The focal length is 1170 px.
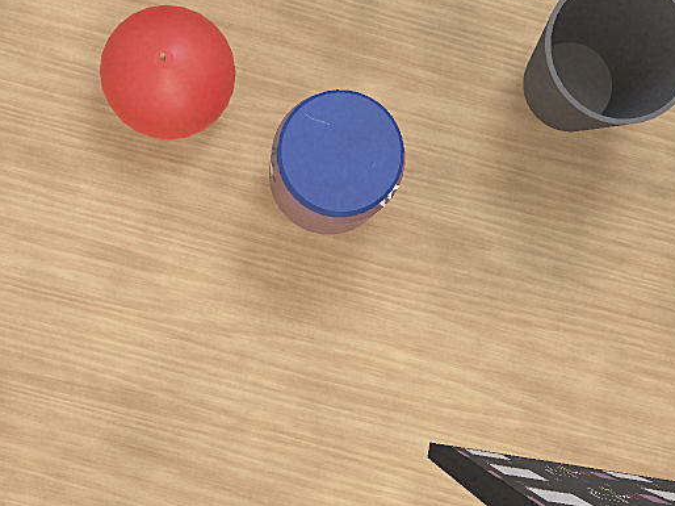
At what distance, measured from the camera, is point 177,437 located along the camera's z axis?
69.6 cm

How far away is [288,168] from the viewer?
1.969 ft

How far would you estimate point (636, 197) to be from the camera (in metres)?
0.724

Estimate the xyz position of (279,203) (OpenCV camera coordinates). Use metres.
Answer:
(-0.034, -0.029, 0.678)

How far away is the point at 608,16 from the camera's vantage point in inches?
26.56

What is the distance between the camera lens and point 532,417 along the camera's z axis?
711mm

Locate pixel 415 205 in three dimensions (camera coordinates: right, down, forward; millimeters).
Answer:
(48, -29, 713)

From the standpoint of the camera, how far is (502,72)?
0.722 metres

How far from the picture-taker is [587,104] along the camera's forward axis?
72.0 centimetres

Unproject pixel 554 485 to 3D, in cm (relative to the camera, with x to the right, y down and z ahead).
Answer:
(9.1, 9.7, 49.0)

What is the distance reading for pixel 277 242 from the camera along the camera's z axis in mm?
706

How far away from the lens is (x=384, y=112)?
60.5cm
